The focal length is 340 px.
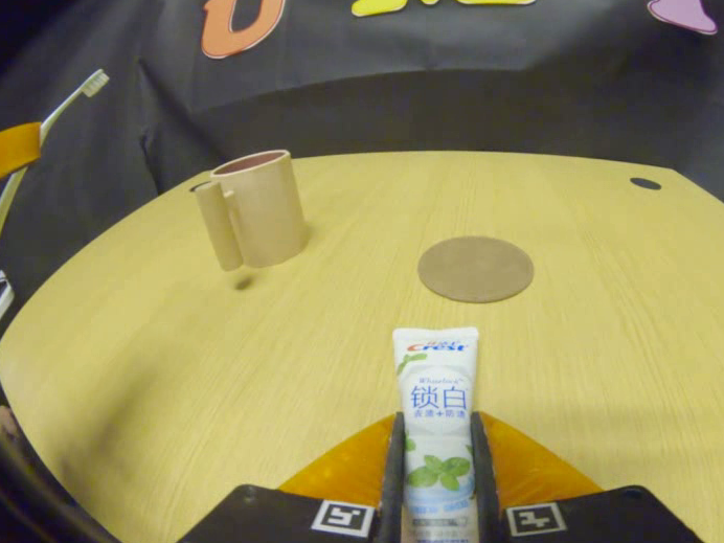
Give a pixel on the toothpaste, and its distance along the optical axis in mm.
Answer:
(435,411), 126 mm

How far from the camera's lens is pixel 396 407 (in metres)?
0.16

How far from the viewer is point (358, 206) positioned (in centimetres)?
38.6

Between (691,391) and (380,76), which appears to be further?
(380,76)

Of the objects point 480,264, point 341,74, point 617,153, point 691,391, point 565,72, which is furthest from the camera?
point 341,74

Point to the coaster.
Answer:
(475, 269)

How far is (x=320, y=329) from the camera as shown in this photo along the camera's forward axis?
219 mm

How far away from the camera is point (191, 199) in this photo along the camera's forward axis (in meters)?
0.54

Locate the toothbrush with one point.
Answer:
(2, 212)

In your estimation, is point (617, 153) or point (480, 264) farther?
point (617, 153)

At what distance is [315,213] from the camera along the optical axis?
1.273 feet

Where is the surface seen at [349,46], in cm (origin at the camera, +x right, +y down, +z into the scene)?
(-5.8, -48.4, 50.8)

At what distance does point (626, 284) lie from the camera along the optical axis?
7.81 inches

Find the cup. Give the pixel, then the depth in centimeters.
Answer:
(263, 207), 26.3 centimeters

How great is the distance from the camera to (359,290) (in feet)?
0.81

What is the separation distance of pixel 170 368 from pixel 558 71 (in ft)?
2.17

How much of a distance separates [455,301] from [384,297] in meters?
0.05

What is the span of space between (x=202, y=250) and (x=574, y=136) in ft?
1.97

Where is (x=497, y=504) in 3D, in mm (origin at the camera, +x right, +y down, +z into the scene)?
(32, 74, 66)

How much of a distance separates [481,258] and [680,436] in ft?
0.69

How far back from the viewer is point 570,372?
150mm
